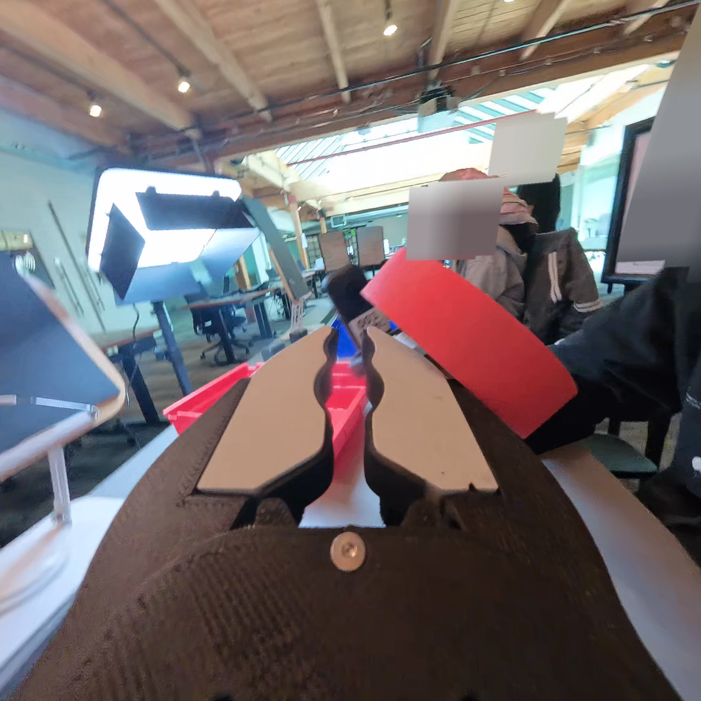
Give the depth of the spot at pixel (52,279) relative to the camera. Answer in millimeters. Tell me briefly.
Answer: Along the camera's viewing axis, the spot at pixel (52,279) is 4102 mm out.
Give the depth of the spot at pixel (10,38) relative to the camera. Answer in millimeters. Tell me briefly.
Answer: Along the camera's viewing axis, the spot at pixel (10,38) is 2760 mm out.
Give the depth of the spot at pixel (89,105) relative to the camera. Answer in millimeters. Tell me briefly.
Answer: Along the camera's viewing axis, the spot at pixel (89,105) is 3904 mm out.
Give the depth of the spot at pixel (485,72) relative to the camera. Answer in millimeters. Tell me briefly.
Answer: Along the camera's viewing axis, the spot at pixel (485,72) is 4023 mm out.
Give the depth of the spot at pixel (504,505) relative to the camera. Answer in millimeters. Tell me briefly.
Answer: Along the camera's viewing axis, the spot at pixel (504,505) is 61 mm out.
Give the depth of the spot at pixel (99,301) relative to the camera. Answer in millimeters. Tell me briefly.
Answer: Along the camera's viewing axis, the spot at pixel (99,301) is 4699 mm out.
